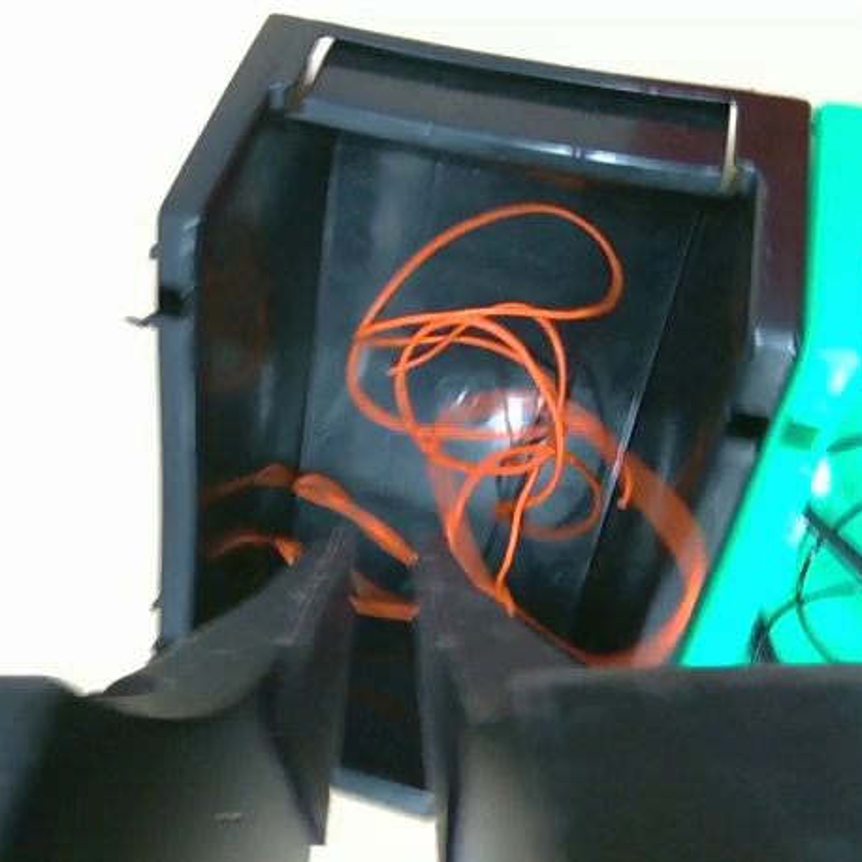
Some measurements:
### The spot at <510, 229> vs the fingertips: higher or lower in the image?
The spot at <510, 229> is higher in the image.

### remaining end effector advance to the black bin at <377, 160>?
The black bin at <377, 160>: 0.104 m.

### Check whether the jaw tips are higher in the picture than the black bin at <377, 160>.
No.

